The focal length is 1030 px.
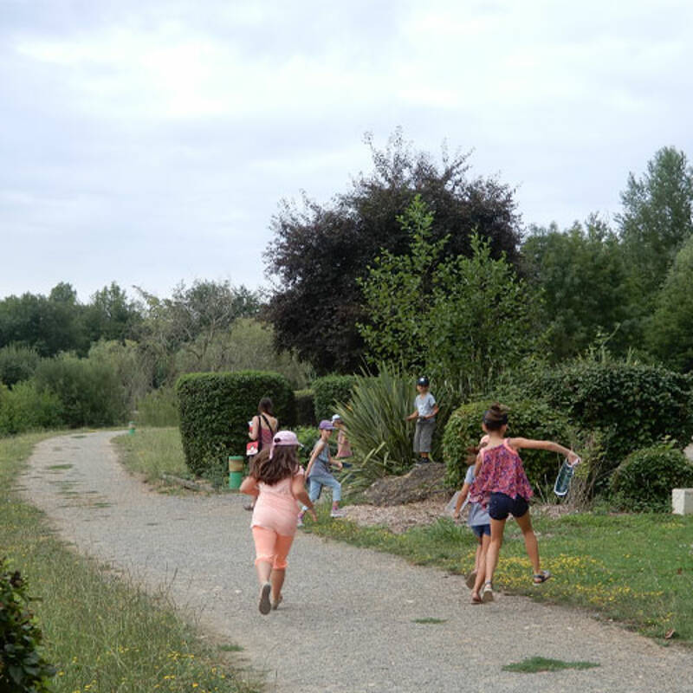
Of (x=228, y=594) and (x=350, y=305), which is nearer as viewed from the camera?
(x=228, y=594)

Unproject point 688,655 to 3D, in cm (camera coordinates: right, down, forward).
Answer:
(213, 193, 643)

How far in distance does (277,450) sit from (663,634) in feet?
10.8

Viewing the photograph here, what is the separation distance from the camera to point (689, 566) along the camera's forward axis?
9.25m

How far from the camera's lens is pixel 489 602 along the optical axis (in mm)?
8250

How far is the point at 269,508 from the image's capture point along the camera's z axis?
27.0 ft

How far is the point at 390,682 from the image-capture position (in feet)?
19.6

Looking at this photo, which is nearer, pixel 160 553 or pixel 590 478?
pixel 160 553

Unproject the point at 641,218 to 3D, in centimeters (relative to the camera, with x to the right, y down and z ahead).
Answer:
(1936, -838, 6762)

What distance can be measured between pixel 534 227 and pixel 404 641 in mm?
56777

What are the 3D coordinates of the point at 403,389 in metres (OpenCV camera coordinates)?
(0.97, 0.73, 17.58)

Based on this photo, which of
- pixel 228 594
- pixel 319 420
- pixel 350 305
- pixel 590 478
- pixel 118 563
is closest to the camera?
pixel 228 594

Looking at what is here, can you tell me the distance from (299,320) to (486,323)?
13.9 m

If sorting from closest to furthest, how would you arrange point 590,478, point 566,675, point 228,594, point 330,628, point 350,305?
point 566,675, point 330,628, point 228,594, point 590,478, point 350,305

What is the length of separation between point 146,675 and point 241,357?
1647 inches

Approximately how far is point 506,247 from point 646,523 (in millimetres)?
18789

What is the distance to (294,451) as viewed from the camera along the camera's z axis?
334 inches

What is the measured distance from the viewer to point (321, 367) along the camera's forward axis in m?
31.9

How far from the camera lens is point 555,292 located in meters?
53.0

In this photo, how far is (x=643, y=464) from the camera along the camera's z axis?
13.8 m

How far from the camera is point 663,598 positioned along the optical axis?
797 cm

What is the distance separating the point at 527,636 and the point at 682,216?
6435 centimetres

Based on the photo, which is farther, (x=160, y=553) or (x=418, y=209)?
(x=418, y=209)
